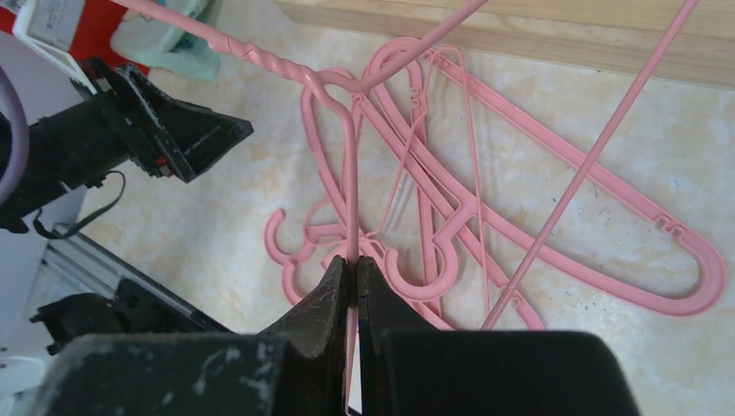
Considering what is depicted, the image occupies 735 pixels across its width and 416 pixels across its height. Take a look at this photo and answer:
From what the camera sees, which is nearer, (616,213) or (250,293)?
(616,213)

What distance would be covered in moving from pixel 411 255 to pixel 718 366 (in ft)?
0.947

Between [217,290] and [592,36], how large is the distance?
1.744 ft

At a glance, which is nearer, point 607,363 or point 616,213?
point 607,363

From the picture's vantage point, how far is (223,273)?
1.725 feet

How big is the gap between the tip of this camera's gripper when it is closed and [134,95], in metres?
0.249

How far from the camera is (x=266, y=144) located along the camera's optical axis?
20.39 inches

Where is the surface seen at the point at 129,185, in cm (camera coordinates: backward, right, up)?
(-61.2, -39.2, 4.1)

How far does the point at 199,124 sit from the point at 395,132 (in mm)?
222

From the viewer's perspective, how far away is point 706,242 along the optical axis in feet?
1.085

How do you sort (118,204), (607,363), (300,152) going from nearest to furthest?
(607,363), (300,152), (118,204)

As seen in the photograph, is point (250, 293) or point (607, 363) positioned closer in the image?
point (607, 363)

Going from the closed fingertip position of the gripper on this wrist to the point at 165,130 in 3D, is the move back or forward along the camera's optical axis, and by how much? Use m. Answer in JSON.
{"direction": "forward", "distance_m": 0.148}

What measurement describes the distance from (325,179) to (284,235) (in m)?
0.093

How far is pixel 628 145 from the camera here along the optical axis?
363 millimetres

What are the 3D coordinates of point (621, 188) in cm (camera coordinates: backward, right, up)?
(-36.0, 24.6, 2.1)

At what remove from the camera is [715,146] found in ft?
1.108

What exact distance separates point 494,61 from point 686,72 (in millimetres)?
173

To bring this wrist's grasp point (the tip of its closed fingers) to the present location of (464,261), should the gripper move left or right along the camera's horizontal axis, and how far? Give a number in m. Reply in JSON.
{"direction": "right", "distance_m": 0.109}

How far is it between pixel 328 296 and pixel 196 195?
52.1 centimetres

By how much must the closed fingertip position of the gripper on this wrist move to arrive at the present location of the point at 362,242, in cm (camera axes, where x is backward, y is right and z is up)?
(-29.2, -0.2, -1.7)

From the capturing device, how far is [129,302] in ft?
1.878

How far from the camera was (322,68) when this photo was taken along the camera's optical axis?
1.625 feet

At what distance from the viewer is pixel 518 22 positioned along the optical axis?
35.9cm

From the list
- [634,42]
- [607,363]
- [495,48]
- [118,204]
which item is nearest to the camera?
[607,363]

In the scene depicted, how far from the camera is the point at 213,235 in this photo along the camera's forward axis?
53.8cm

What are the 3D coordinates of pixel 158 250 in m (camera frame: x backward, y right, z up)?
(-0.575, -0.324, -0.061)
